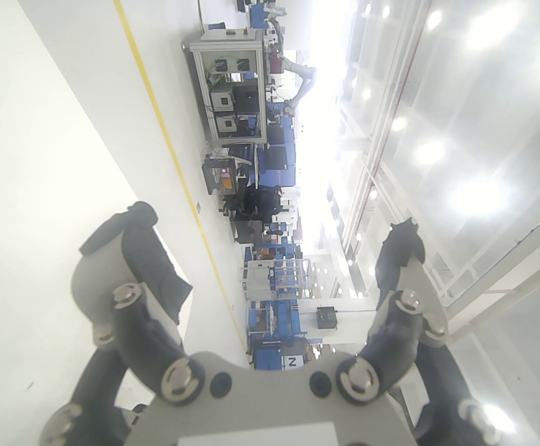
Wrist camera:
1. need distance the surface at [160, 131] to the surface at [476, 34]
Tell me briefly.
Looks like 5.59 meters.
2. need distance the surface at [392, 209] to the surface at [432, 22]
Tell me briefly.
Looks like 4.19 meters.
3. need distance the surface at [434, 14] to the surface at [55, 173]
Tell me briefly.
Looks like 7.05 meters.
